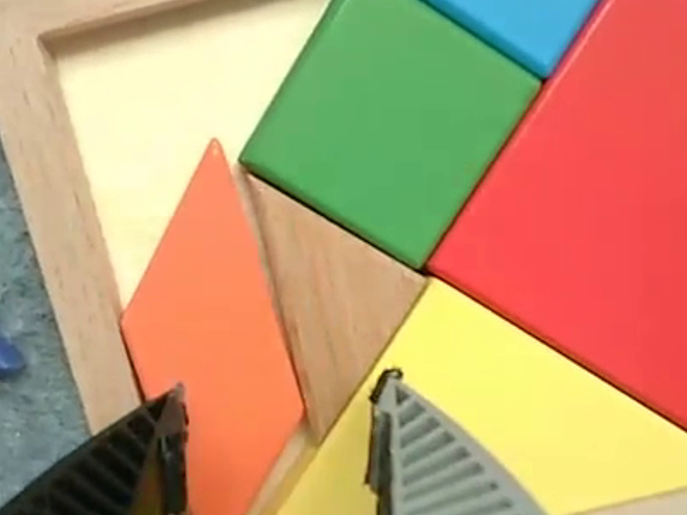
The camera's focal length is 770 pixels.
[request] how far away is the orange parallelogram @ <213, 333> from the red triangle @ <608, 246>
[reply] 6.7 cm
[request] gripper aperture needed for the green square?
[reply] 3.5 cm
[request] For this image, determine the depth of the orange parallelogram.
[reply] 13.2 cm
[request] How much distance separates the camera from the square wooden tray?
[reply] 12.3 cm
